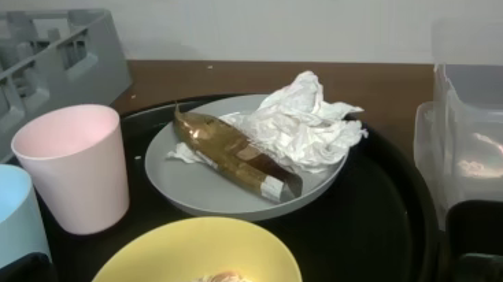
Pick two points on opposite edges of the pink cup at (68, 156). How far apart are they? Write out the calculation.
Real size: about 10.0 cm
Endpoints: (62, 109), (79, 233)
Apparent size = sqrt((79 - 62)^2 + (233 - 109)^2) = 125 px
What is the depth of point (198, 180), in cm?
40.0
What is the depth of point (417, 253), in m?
0.299
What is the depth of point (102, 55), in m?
0.545
